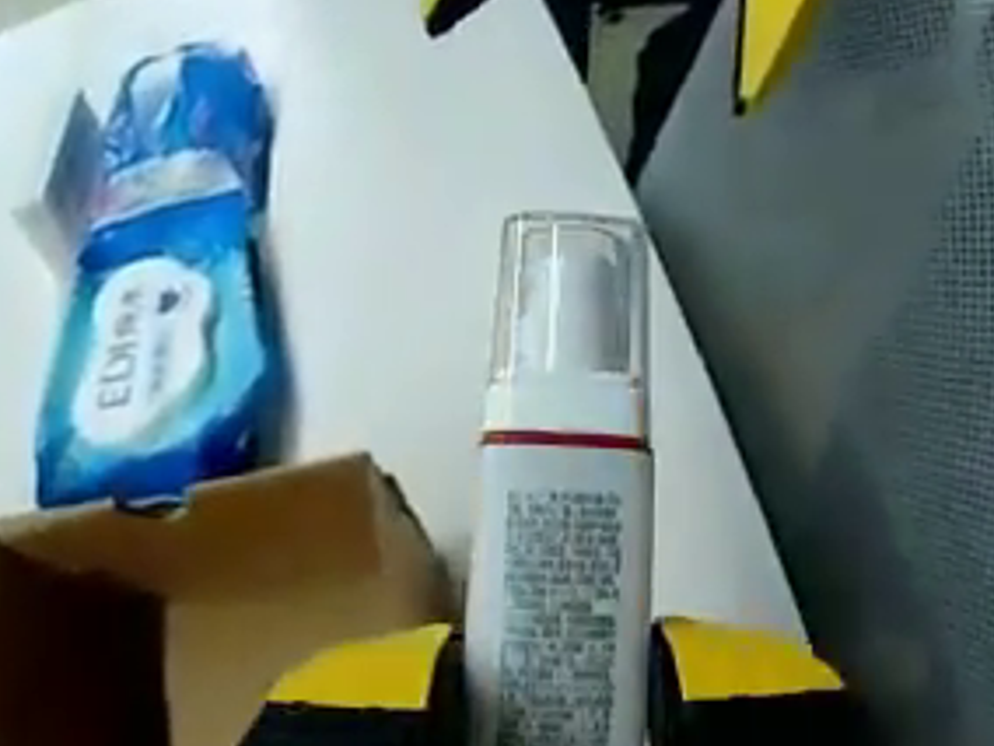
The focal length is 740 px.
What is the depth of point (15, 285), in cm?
38.7
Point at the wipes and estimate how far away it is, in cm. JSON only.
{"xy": [127, 278], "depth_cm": 33.9}
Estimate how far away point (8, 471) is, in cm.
30.5
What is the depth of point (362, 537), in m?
0.25
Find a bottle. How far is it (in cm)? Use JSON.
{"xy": [554, 572], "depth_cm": 10.3}
